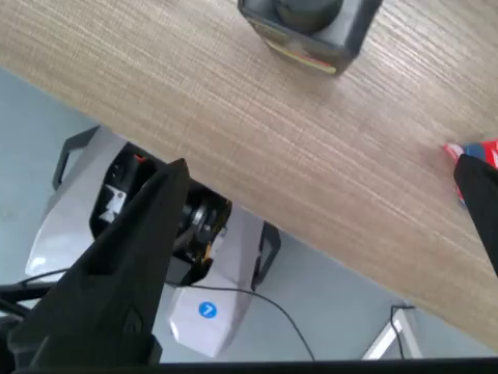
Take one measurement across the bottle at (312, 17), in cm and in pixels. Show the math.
True size ≈ 2.6 cm
Edge pixels: (278, 17), (335, 17)
Size in pixels = 335 - 278 = 57 px
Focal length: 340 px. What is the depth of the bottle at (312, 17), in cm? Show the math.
Distance = focal length × true size / size in pixels = 340 × 2.6 / 57 = 15.5 cm
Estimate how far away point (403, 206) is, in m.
0.277
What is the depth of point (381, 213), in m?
0.279
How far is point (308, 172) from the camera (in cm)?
27.5
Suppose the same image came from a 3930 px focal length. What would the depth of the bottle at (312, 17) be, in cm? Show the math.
Distance = focal length × true size / size in pixels = 3930 × 2.6 / 57 = 179.3 cm
